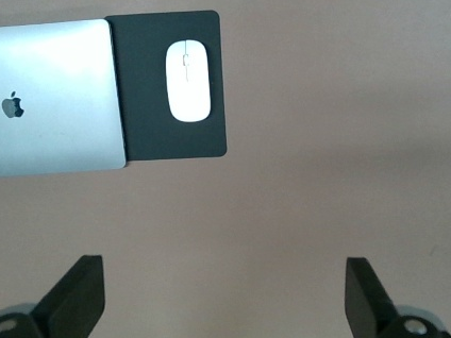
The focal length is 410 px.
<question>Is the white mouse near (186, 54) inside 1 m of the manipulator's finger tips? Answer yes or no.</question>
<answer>Yes</answer>
